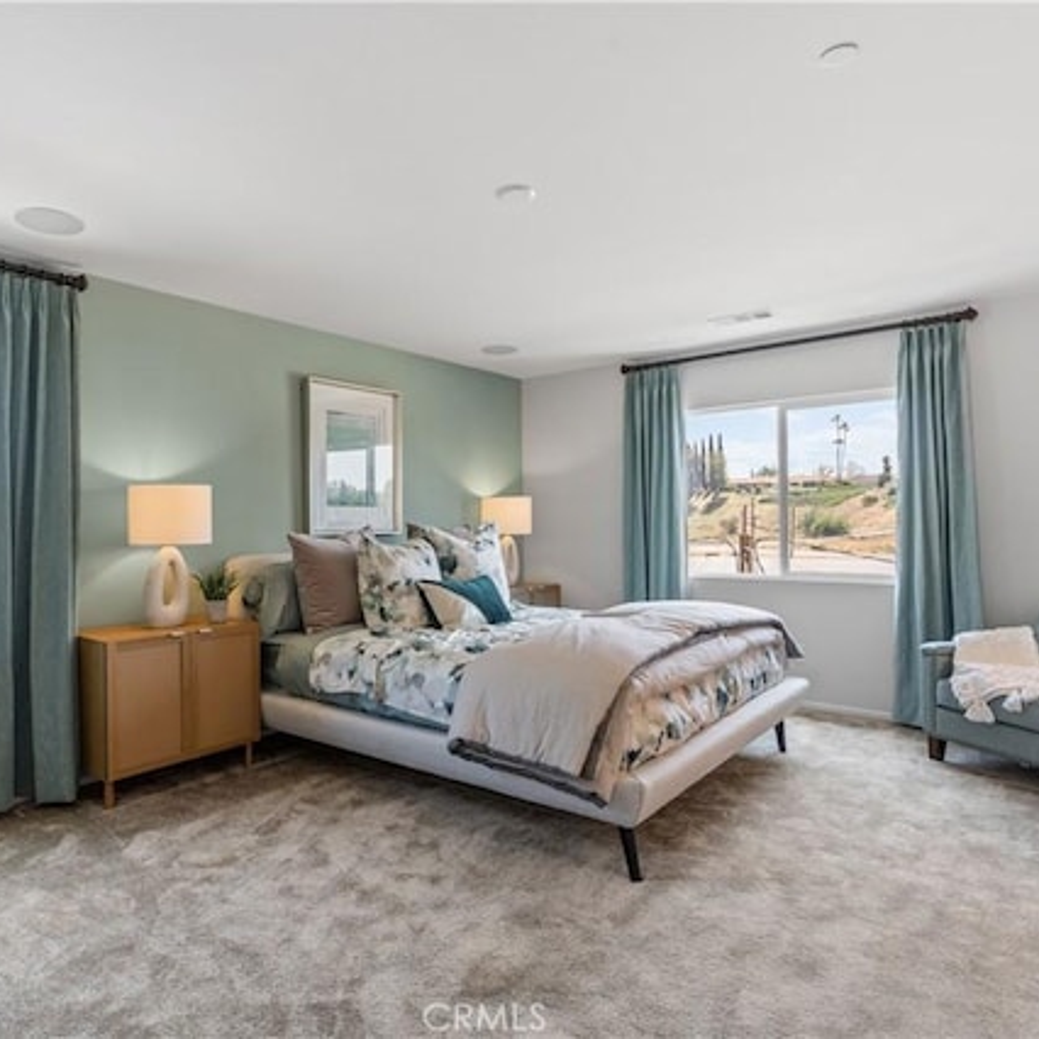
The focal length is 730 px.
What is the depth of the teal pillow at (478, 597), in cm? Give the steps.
Opposite edges: (452, 578), (507, 622)
True span ≈ 38.6 cm
Apparent span = √((507 − 452)² + (622 − 578)²) = 70 px
Distance from the camera = focal length × true span ÷ apparent span = 730 × 38.6 ÷ 70 = 402.5 cm
